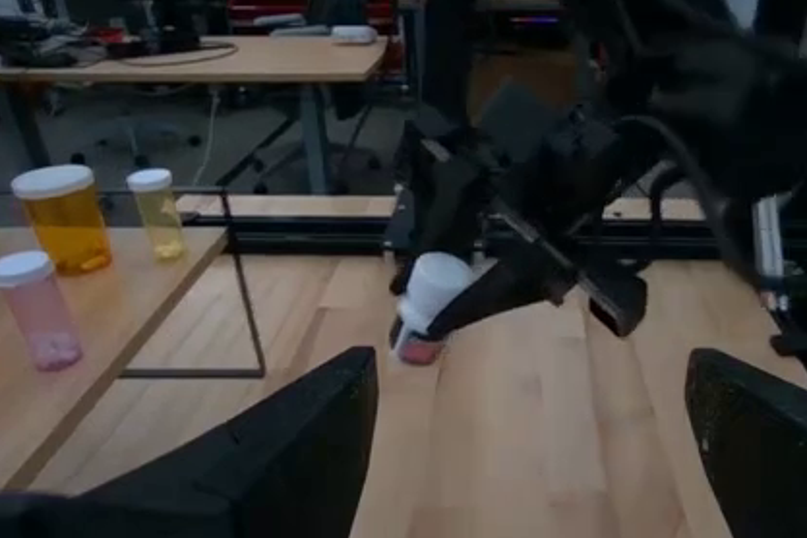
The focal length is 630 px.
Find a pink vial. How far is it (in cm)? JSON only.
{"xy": [24, 269], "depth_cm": 31.5}
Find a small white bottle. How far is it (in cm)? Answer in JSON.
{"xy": [440, 277], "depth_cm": 35.2}
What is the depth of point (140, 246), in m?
0.472
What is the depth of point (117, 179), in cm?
311.7
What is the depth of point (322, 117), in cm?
263.2
